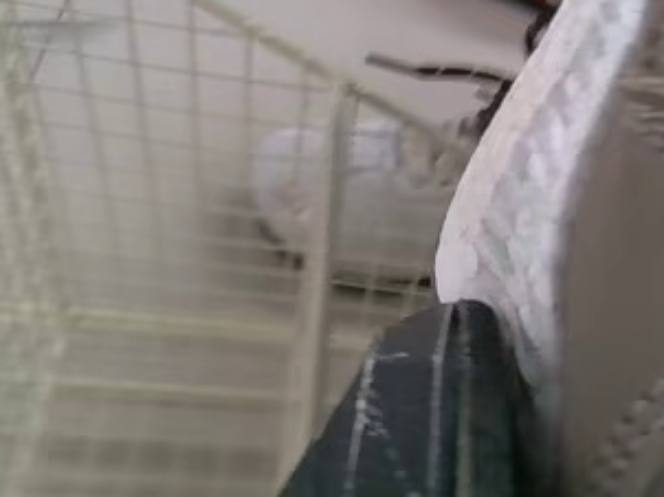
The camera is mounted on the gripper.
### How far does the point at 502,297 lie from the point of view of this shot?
8.6 centimetres.

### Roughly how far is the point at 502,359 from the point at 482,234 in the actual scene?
1.8 centimetres.

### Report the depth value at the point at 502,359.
7.7 centimetres.

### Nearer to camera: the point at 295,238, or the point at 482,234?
The point at 482,234.

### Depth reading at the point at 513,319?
8.2 centimetres.

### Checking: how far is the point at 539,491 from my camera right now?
7.0 centimetres.

